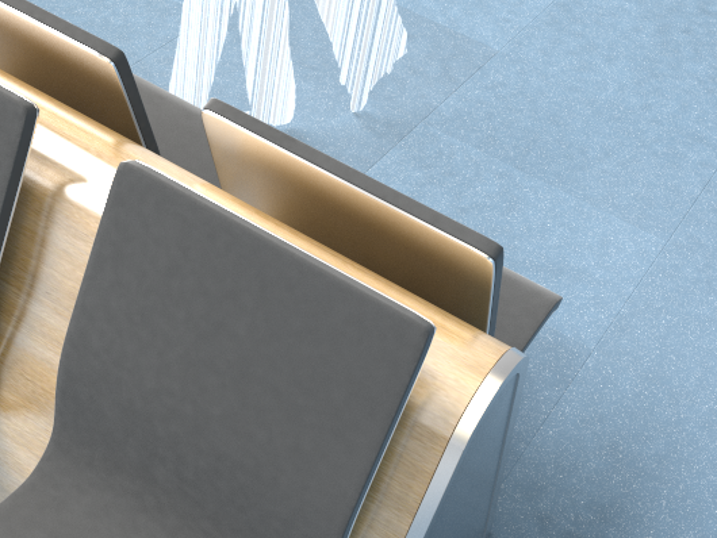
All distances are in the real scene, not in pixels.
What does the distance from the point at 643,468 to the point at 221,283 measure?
51.5 inches

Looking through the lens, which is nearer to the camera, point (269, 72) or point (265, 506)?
point (265, 506)

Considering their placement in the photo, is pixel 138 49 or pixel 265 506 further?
pixel 138 49

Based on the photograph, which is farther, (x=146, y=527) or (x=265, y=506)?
(x=146, y=527)

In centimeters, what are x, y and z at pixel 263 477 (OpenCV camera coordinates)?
(-13, 28, 162)

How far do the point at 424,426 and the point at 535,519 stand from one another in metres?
0.92

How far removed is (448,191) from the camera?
3.13 metres

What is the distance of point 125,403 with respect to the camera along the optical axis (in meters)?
1.70

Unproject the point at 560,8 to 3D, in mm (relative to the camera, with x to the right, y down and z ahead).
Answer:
(655, -846, 3915)

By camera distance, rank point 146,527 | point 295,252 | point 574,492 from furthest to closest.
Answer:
point 574,492
point 146,527
point 295,252

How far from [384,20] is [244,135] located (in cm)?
151

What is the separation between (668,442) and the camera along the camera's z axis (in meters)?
2.62

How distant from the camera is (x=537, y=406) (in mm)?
2629

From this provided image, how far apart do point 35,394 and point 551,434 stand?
1.17m

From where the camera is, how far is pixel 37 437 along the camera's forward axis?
74.2 inches

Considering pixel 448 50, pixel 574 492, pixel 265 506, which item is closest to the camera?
pixel 265 506

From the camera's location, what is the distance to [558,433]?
258 centimetres

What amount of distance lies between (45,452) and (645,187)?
1.98 meters

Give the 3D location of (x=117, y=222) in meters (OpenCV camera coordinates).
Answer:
(-0.33, -0.06, 1.63)

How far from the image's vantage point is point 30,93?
186 cm

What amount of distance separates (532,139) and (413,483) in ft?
6.27

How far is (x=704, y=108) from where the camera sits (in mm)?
3611

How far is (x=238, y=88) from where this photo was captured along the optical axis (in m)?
3.31
